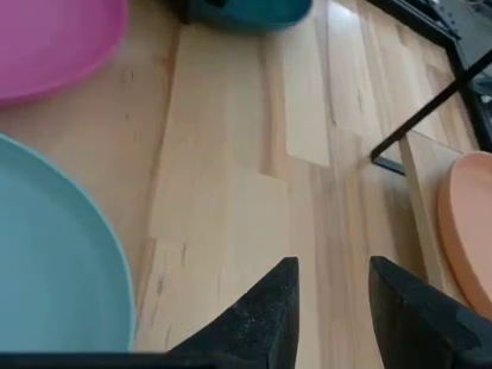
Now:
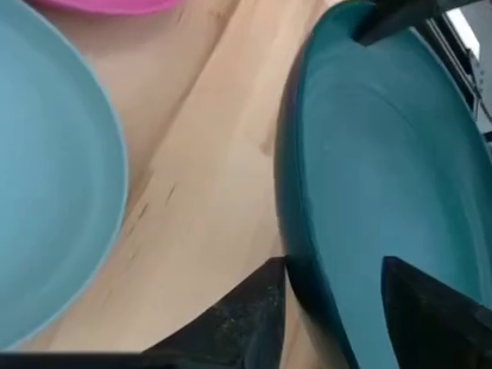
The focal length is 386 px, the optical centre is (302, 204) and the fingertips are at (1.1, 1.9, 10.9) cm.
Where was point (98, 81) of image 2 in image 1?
[56, 168]
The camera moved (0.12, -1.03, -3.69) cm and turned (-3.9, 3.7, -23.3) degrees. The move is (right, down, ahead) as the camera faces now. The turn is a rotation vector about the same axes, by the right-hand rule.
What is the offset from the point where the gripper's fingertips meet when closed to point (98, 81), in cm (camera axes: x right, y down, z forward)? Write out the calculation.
Match in image 1: (56, 168)
Lens distortion: small
With the camera's turn undone = (56, 168) rotated by (3.9, -3.7, 23.3) degrees = (58, 34)
Parallax in y = 34 - 81 = -47 px
Pixels from centre = 34 - 204 = -170 px
Depth = (focal length * move down - pixels from centre * move ahead) / parallax = (386 * (-1.03) - (-170) * (-3.69)) / (-47) = (-397.58 - 627.3) / (-47) = -1024.88 / (-47) = 21.8 cm
Right of the camera: about -11.7 cm
Down from the camera: about -7.0 cm
From the fingertips = (right, down, depth) - fingertips = (-11.7, -7.0, 21.8) - (1.1, 1.9, 10.9) = (-12.8, -8.9, 10.9) cm
Would closing now pinch that exact spot? no
